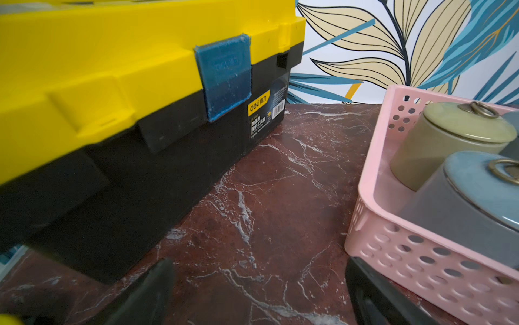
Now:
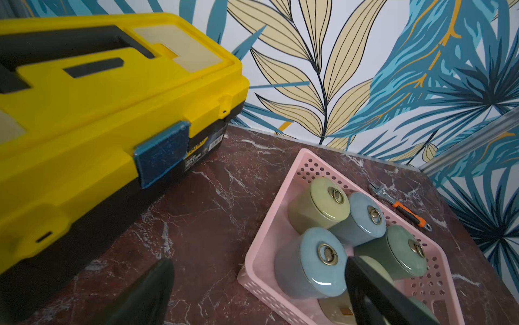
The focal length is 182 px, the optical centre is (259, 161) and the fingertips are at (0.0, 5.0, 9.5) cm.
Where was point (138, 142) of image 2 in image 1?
[198, 44]
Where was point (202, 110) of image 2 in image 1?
[260, 28]
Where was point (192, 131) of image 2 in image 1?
[252, 56]
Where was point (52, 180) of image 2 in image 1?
[112, 50]
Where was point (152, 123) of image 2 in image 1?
[210, 22]
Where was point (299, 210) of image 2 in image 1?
[412, 157]
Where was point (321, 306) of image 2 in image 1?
out of view
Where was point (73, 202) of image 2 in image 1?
[136, 82]
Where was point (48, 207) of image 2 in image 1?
[110, 79]
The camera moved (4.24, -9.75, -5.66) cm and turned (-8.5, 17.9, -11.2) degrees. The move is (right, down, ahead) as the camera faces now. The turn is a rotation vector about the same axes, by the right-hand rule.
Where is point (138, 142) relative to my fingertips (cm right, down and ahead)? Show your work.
Match in image 1: (198, 44)
Lens distortion: small
Corrected for the turn = (198, 44) rotated by (8.5, -17.9, 11.2) degrees = (148, -43)
Shift in y = -43 - 142 = -185 px
Pixels from centre = -43 - 161 = -204 px
Depth = (focal length × move down - pixels from centre × move ahead) / shift = (182 × (-9.75) - (-204) × (-5.66)) / (-185) = (-1774.5 - 1154.64) / (-185) = -2929.14 / (-185) = 15.8 cm
Right of the camera = (x - centre x) × depth / focal length = (138 - 259) × 15.8 / 182 = -10.5 cm
Down from the camera = (y - centre y) × depth / focal length = (142 - 161) × 15.8 / 182 = -1.6 cm
From the fingertips = (right, down, depth) - fingertips = (-10.5, -1.6, 15.8) - (0.0, 5.0, 9.5) = (-10.5, -6.6, 6.3) cm
If I closed now, would that point be between the fingertips? no
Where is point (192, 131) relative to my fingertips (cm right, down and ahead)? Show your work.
Match in image 1: (252, 56)
Lens distortion: small
Corrected for the turn = (252, 56) rotated by (8.5, -17.9, 11.2) degrees = (216, 5)
Shift in y = 5 - 131 = -126 px
Pixels from centre = 5 - 161 = -156 px
Depth = (focal length × move down - pixels from centre × move ahead) / shift = (182 × (-9.75) - (-156) × (-5.66)) / (-126) = (-1774.5 - 882.96) / (-126) = -2657.46 / (-126) = 21.1 cm
Right of the camera ≈ -7.7 cm
Down from the camera ≈ -3.2 cm
From the fingertips = (right, down, depth) - fingertips = (-7.7, -3.2, 21.1) - (0.0, 5.0, 9.5) = (-7.7, -8.2, 11.6) cm
If I closed now, would that point be between the fingertips? no
